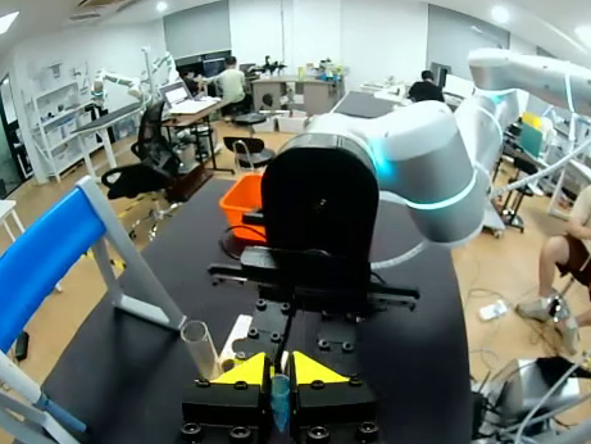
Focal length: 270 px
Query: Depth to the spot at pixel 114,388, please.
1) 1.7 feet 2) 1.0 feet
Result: 2
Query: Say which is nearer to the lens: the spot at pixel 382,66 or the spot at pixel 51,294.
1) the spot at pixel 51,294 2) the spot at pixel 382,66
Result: 1
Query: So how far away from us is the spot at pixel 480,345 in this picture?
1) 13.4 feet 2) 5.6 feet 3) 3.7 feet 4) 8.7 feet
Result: 3
